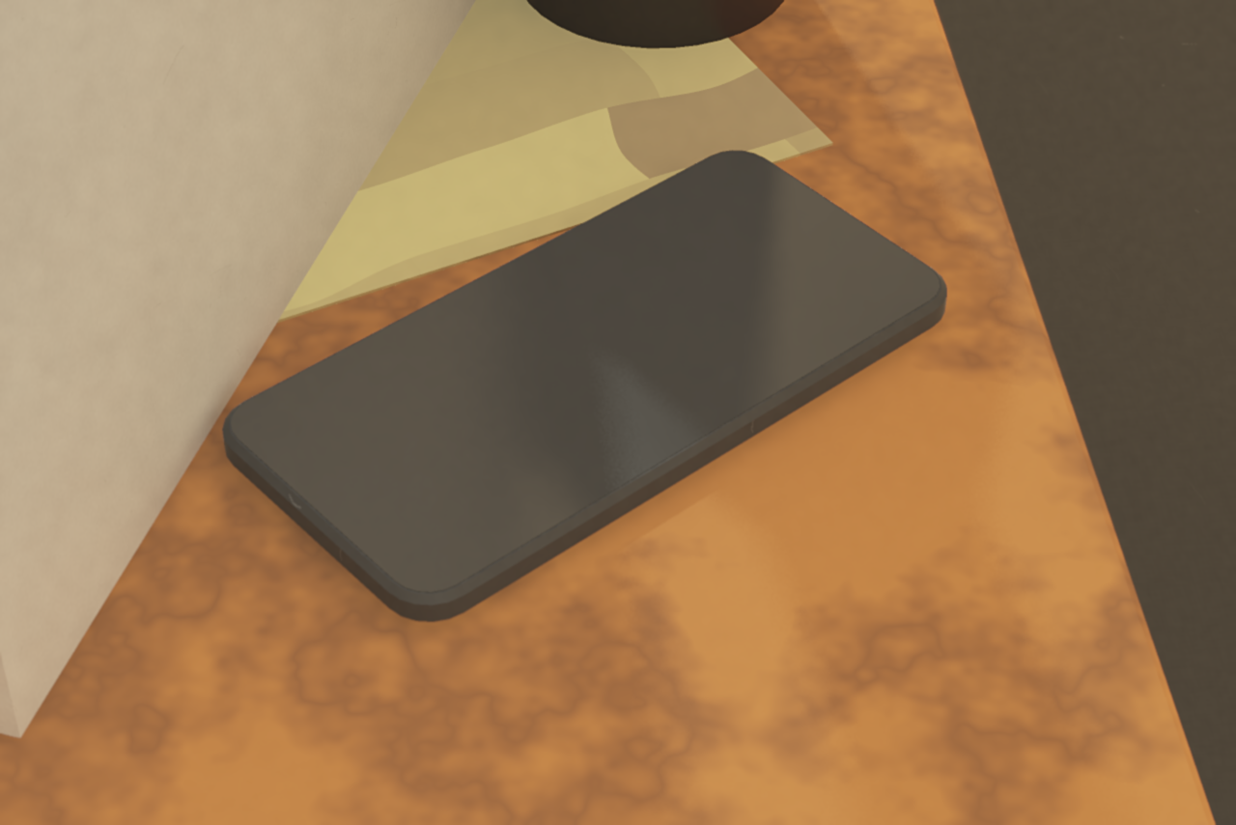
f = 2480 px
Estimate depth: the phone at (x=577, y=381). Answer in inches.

21.4 in, roughly.

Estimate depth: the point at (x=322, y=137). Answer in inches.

22.6 in, roughly.

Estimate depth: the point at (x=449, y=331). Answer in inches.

21.9 in, roughly.

